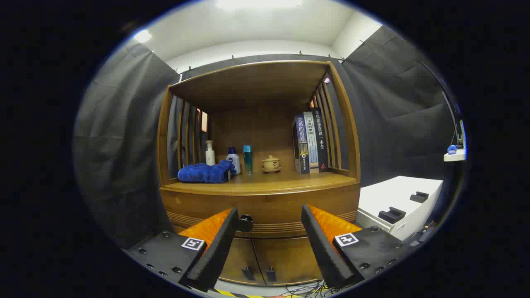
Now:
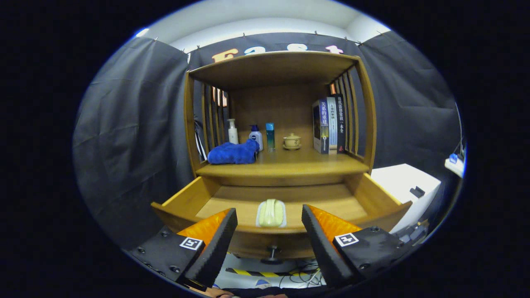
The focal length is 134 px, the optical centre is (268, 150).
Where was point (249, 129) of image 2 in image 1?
[227, 151]
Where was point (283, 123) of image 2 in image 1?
[263, 146]
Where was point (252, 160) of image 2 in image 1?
[223, 179]
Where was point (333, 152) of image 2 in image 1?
[315, 170]
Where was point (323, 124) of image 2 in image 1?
[301, 141]
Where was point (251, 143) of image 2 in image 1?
[224, 163]
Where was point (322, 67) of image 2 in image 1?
[296, 81]
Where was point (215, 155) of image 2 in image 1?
[184, 172]
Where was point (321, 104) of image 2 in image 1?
[298, 120]
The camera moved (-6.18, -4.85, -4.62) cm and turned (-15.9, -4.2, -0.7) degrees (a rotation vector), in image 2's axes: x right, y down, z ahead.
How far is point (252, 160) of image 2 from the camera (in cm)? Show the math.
Match in image 1: (223, 179)
Lens distortion: too large to triangulate
Estimated depth ≈ 47.4 cm
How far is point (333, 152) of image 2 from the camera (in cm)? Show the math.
Match in image 1: (315, 170)
Lens distortion: too large to triangulate
Estimated depth ≈ 50.1 cm
